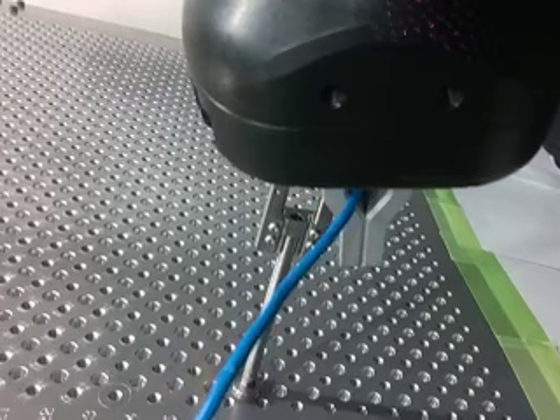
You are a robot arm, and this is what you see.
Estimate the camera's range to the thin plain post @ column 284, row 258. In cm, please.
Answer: 25.1cm
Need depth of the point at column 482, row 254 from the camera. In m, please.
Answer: 0.496m
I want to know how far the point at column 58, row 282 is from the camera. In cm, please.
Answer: 35.0cm
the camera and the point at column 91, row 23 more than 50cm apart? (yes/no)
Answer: Yes
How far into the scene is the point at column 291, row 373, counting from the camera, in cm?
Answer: 32.5cm
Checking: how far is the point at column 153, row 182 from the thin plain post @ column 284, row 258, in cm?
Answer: 25.2cm
